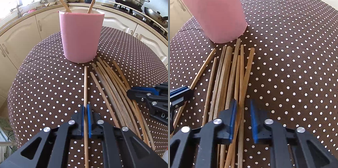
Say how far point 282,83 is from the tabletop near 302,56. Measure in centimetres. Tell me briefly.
Roughly 5.4 cm in a straight line.
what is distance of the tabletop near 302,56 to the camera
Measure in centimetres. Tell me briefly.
Close to 14.0 cm.
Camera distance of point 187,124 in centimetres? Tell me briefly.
Roughly 13.0 cm from the viewpoint.
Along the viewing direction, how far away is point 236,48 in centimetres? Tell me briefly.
That's 15.4 cm.
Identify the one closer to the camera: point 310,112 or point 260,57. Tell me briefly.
Point 310,112 is nearer.
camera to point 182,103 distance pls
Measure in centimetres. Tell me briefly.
It's about 11.9 cm away.
